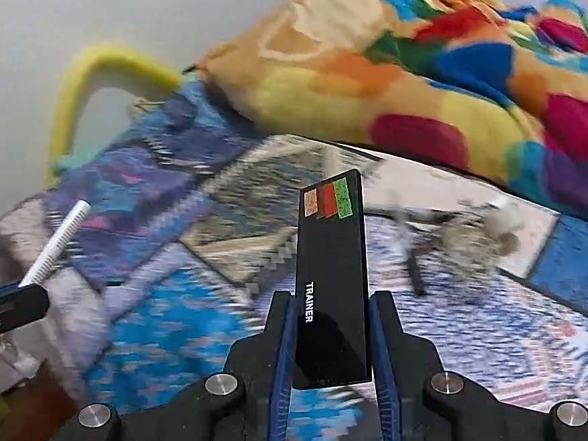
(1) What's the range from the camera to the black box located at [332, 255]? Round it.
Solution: 13 cm
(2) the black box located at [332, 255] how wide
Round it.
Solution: 2 cm
